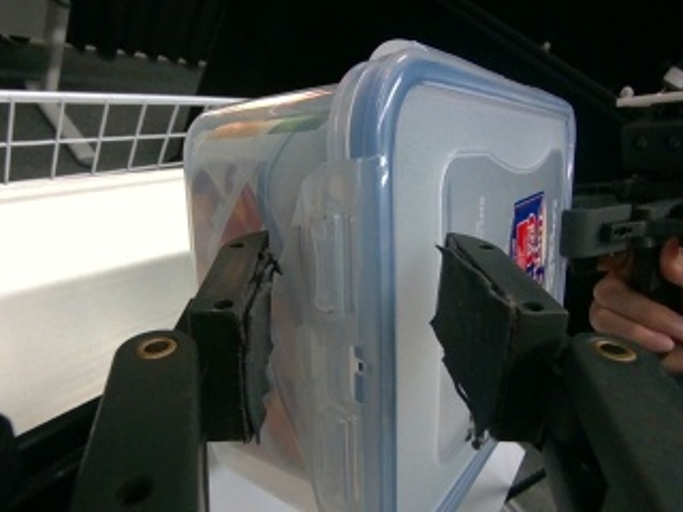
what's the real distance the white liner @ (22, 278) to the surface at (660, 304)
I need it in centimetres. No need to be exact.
37 centimetres.
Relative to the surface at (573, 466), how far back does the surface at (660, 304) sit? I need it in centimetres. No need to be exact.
24 centimetres.
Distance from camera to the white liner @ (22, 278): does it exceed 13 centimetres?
Yep.
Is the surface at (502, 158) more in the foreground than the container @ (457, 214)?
Nope.
